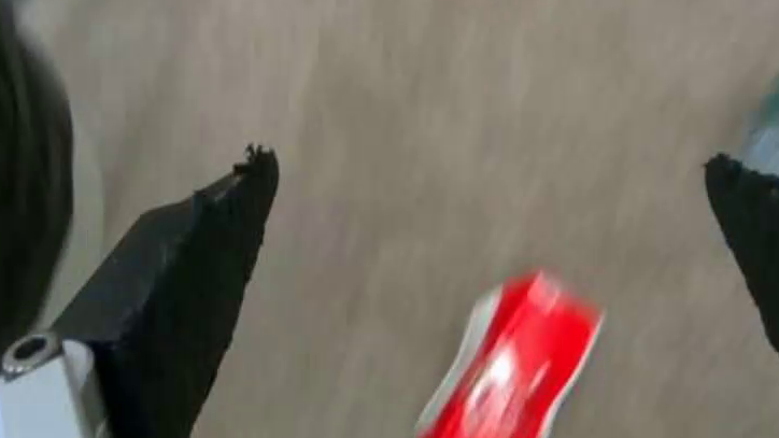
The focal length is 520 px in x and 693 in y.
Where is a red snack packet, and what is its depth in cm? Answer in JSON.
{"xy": [483, 425], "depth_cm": 37.2}
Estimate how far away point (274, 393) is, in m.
0.447
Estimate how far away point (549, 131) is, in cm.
49.8
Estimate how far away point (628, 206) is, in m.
0.458
